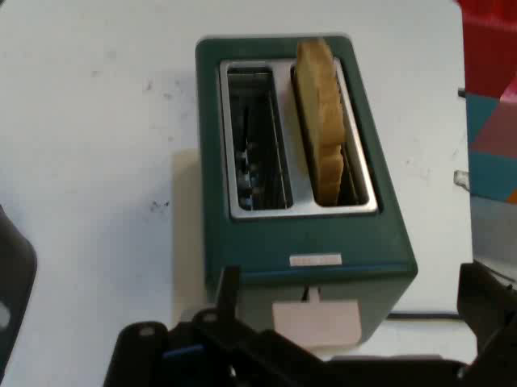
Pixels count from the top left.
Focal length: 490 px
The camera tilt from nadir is 32°.
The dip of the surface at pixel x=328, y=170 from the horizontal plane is 79°.
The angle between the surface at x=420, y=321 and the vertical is 90°.
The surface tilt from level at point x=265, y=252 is 4°.
